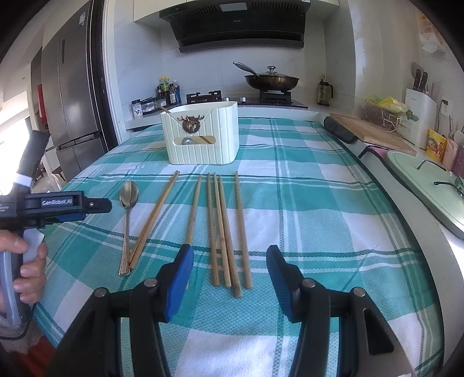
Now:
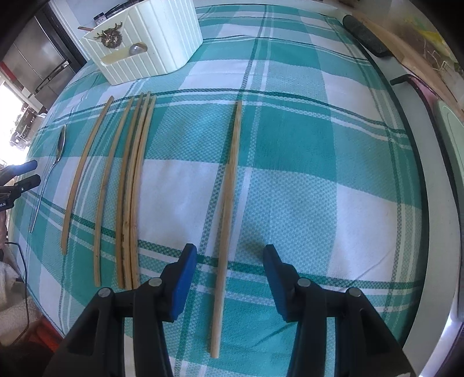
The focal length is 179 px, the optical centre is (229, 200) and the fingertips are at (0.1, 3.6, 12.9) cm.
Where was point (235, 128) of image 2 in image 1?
[281, 194]
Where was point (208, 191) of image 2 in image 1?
[276, 223]
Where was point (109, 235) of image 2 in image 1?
[201, 250]
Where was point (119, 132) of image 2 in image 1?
[198, 192]
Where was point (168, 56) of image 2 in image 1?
[226, 152]
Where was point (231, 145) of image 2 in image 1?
[281, 202]
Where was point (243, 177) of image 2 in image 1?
[293, 215]
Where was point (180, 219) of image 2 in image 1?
[263, 237]
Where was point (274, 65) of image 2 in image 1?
[290, 163]
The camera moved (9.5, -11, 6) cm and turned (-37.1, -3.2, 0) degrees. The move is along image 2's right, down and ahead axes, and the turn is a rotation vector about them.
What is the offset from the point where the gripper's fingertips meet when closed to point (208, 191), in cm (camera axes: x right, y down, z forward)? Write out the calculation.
Same point in image 1: (276, 223)
Lens distortion: small
With the camera's turn undone = (276, 223) rotated by (37.1, 3.2, 0) degrees = (295, 97)
Disparity in y = 97 - 191 = -94 px
Pixels from centre = 97 - 200 = -103 px
Depth = (focal length × move down - pixels from centre × move ahead) / disparity = (179 × (-11) - (-103) × 6) / (-94) = (-1969 - (-618)) / (-94) = -1351 / (-94) = 14.4 cm
Right of the camera = (x - centre x) × depth / focal length = (208 - 229) × 14.4 / 179 = -1.7 cm
Down from the camera = (y - centre y) × depth / focal length = (191 - 200) × 14.4 / 179 = -0.7 cm
Offset = (right, down, depth) - fingertips = (-1.7, -0.7, 14.4) - (0.1, 3.6, 12.9) = (-1.8, -4.3, 1.5) cm
Would the fingertips close on that exact spot? no
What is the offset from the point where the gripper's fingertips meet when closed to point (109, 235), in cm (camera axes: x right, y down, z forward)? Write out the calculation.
Same point in image 1: (201, 250)
Lens distortion: noticeable, but triangulation still works here
With the camera's turn undone = (201, 250) rotated by (37.1, 3.2, 0) degrees = (211, 130)
Disparity in y = 130 - 235 = -105 px
Pixels from centre = 130 - 200 = -70 px
Depth = (focal length × move down - pixels from centre × move ahead) / disparity = (179 × (-11) - (-70) × 6) / (-105) = (-1969 - (-420)) / (-105) = -1549 / (-105) = 14.8 cm
Right of the camera ≈ -12.0 cm
Down from the camera ≈ 3.5 cm
Offset = (right, down, depth) - fingertips = (-12.0, 3.5, 14.8) - (0.1, 3.6, 12.9) = (-12.1, -0.1, 1.9) cm
Would the fingertips close on that exact spot? no
